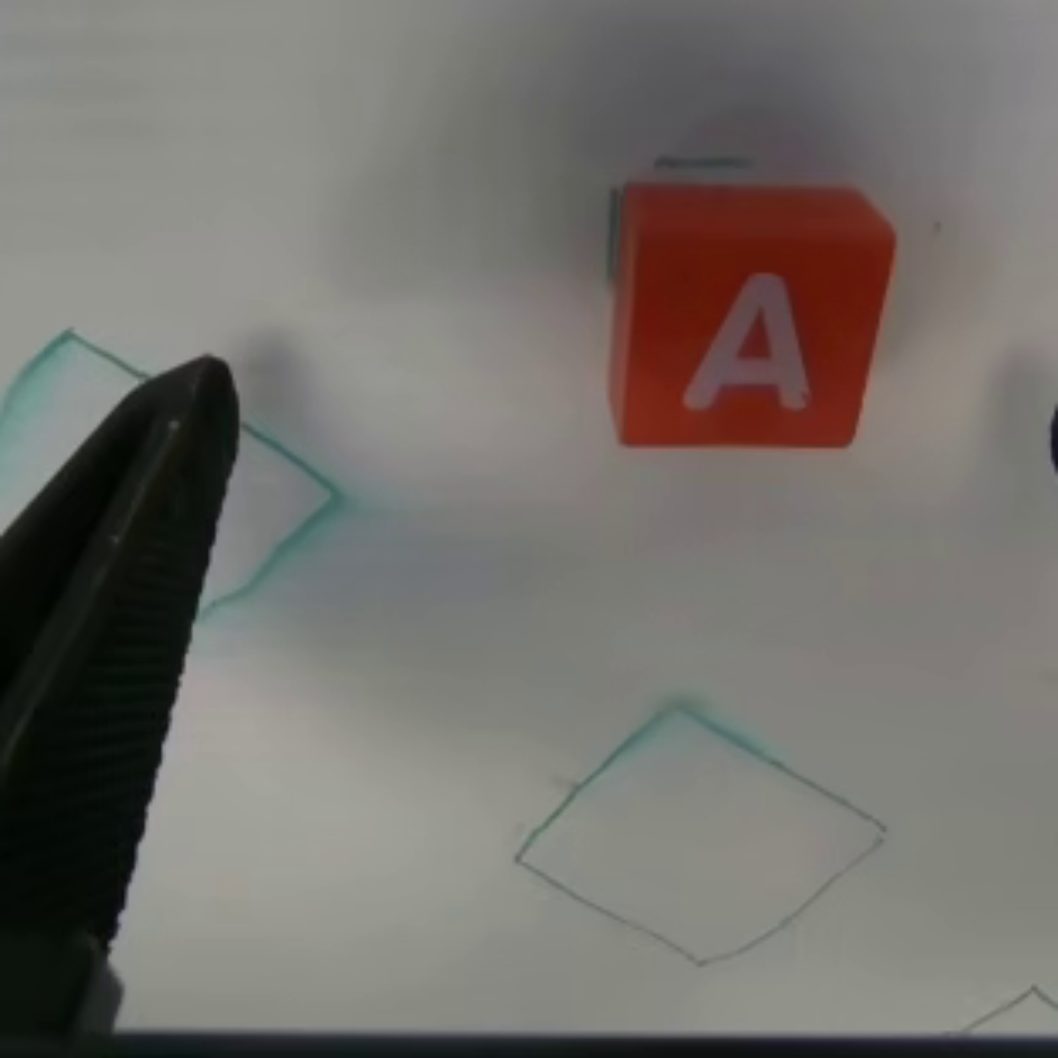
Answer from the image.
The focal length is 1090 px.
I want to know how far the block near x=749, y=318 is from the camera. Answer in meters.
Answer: about 0.125m
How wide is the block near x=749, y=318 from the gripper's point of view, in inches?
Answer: about 1.2in
